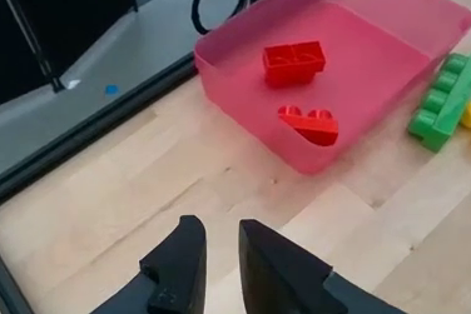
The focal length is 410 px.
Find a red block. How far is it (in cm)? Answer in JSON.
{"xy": [293, 61], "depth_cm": 45.5}
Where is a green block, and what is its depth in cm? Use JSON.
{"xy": [435, 119], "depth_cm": 40.6}
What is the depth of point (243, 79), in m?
0.485
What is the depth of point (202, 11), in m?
1.798
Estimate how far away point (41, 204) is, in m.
0.423
